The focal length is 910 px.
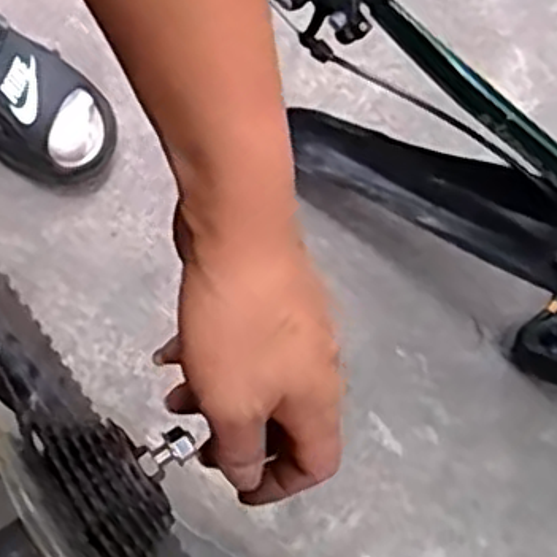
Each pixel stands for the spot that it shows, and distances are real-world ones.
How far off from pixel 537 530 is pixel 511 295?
0.732ft

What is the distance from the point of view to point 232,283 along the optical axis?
32.9 cm

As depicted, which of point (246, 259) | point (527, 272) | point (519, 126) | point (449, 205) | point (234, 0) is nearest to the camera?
point (234, 0)

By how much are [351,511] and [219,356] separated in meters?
0.522

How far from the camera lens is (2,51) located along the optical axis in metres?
0.881

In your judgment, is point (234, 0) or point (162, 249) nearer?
point (234, 0)

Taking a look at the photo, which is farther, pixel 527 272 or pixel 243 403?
pixel 527 272

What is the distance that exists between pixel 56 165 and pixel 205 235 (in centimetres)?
59.8

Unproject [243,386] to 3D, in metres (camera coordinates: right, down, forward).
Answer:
(-0.013, 0.041, 0.343)

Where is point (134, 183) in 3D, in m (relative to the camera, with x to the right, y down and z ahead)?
(-0.146, -0.096, 0.918)

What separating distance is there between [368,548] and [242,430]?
50.2 cm

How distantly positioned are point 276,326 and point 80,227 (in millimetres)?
617

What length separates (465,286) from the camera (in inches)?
35.64

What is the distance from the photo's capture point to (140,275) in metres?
0.889

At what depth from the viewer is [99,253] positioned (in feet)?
2.953

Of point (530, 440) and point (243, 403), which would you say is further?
point (530, 440)

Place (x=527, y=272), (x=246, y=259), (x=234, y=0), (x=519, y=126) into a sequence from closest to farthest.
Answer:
(x=234, y=0)
(x=246, y=259)
(x=519, y=126)
(x=527, y=272)

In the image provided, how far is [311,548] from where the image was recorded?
813 millimetres

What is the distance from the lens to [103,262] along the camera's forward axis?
0.895 meters

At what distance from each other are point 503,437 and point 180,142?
0.617 m

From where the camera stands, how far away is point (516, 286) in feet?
2.938

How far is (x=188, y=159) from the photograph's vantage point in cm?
31.9

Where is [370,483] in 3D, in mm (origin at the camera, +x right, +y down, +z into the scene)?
(84, 188, 831)
